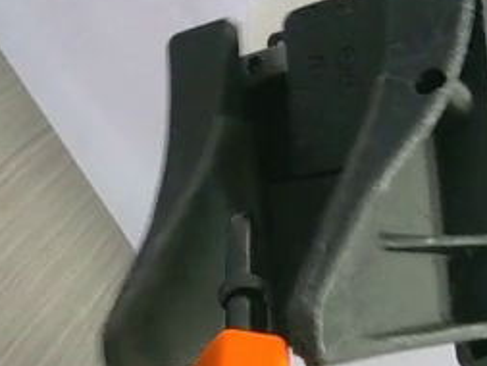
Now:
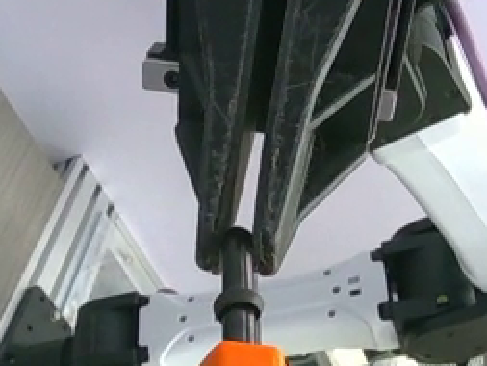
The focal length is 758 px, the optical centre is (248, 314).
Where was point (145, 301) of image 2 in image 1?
out of view
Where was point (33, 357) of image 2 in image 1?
out of view
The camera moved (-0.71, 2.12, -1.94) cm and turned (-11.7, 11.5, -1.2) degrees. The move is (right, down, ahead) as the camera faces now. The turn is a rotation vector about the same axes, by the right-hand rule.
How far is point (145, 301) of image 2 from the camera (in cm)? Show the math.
Match in image 1: out of view, so can't triangulate
Estimated depth ≈ 61.7 cm
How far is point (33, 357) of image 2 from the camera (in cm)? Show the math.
Match in image 1: out of view, so can't triangulate
Estimated depth ≈ 64.6 cm
